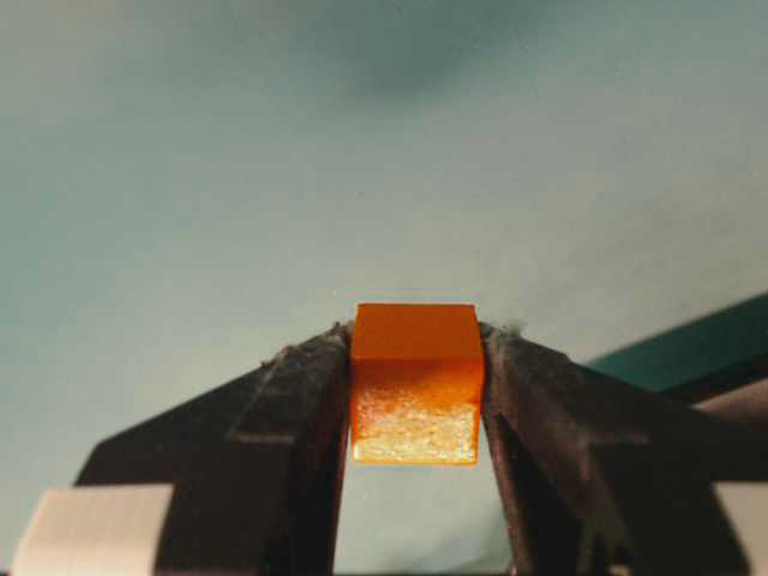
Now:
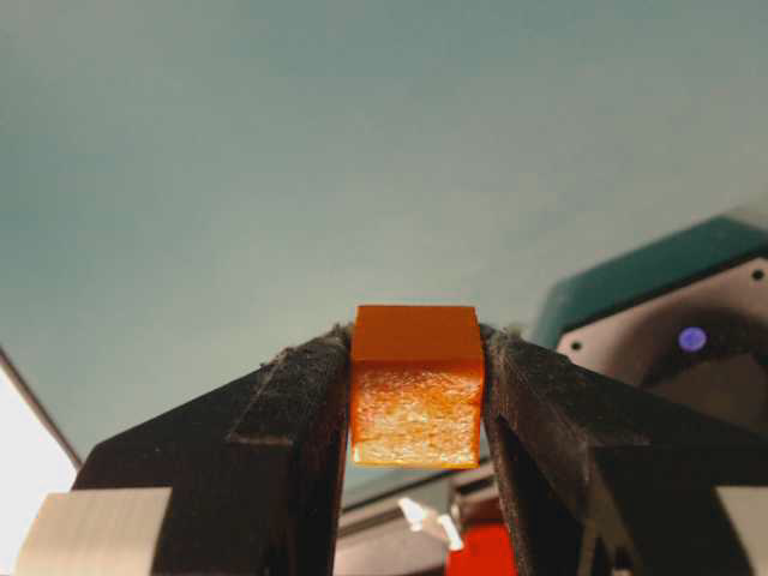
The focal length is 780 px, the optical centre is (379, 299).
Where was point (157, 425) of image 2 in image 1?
on the gripper
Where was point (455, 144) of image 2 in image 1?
[435, 211]
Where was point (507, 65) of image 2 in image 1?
[502, 108]
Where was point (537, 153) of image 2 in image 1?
[543, 222]
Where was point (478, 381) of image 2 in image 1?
moved
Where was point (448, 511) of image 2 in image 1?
out of view
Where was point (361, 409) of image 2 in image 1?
moved
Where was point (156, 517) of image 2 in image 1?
on the gripper
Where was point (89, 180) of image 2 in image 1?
out of view
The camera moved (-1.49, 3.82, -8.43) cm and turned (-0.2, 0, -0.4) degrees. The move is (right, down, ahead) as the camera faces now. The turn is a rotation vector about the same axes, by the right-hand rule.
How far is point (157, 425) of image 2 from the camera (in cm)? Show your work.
Same point in image 1: it moves with the camera, so can't triangulate
Depth by eye ≈ 9.5 cm
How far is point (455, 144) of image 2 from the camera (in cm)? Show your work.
Same point in image 1: (435, 211)
Lens distortion: small
Without the rotation = (435, 211) rotated by (0.2, 0, 0.4) degrees = (436, 209)
Disparity in y = 209 − 144 = 65 px
Pixels from centre = 209 − 299 = -90 px
Depth = (focal length × move down − pixels from centre × move ahead) / disparity = (780 × 3.82 − (-90) × (-8.43)) / 65 = (2979.6 − 758.7) / 65 = 2220.9 / 65 = 34.2 cm
